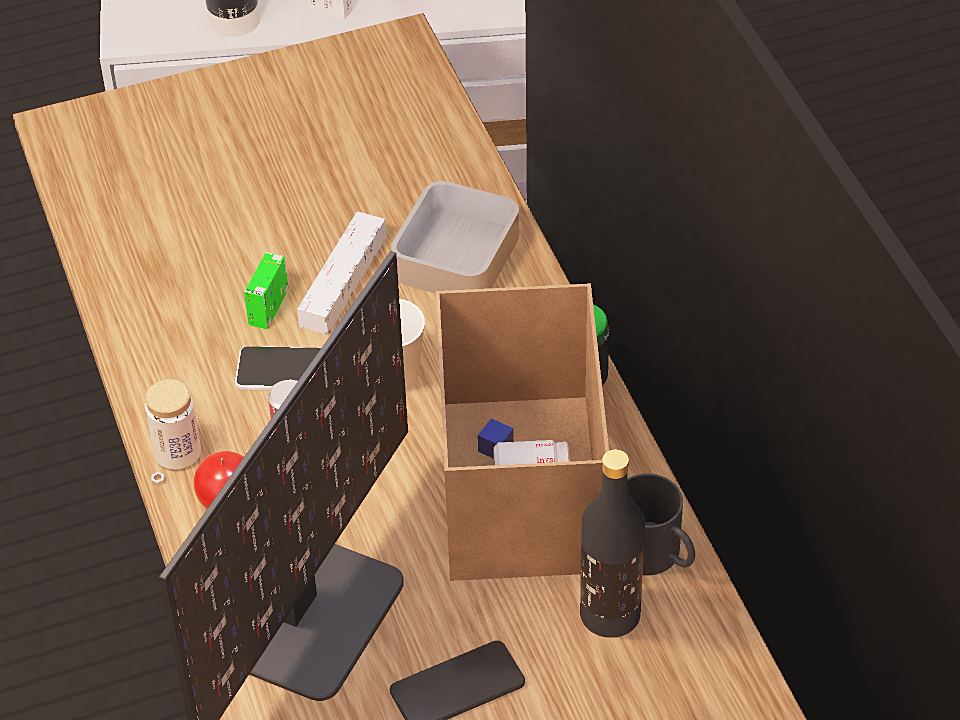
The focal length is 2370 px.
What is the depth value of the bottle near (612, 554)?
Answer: 2.82 m
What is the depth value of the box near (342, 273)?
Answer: 3.33 m
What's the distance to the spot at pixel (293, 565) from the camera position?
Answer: 2.85 m
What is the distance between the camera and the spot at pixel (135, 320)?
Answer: 3.33 m
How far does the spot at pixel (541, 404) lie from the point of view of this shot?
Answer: 3.20 m
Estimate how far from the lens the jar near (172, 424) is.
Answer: 3.07 m
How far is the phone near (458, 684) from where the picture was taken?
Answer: 2.89 m
